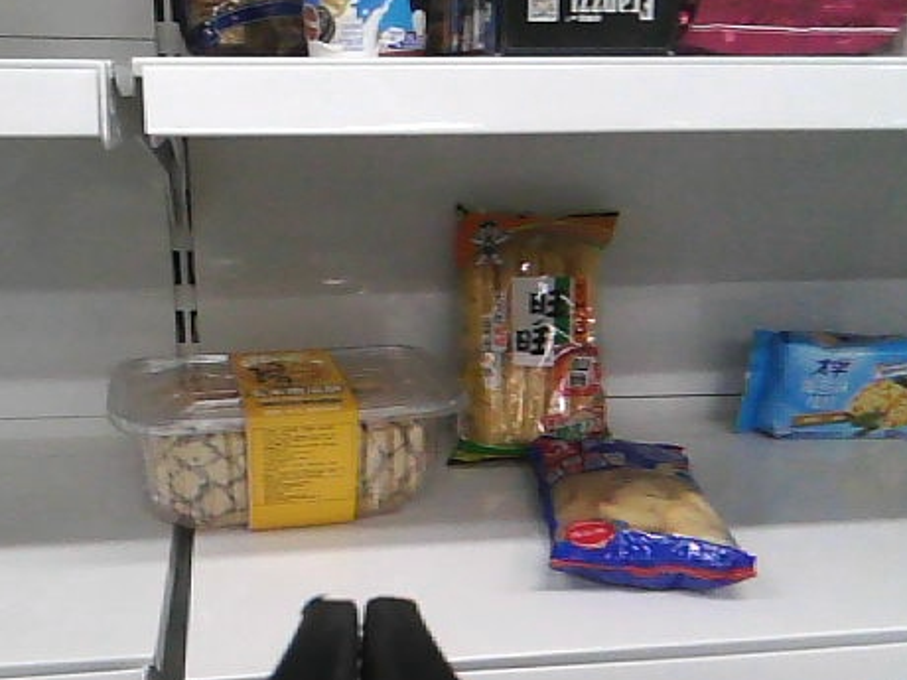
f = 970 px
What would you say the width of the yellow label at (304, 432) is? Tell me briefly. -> Width-wise, the yellow label at (304, 432) comes in at 7.2 centimeters.
